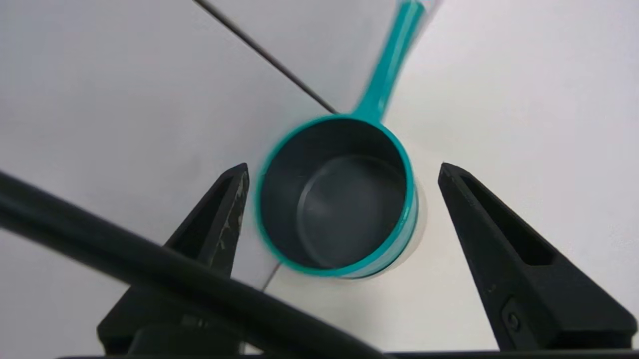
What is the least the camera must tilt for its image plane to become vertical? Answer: 58 deg
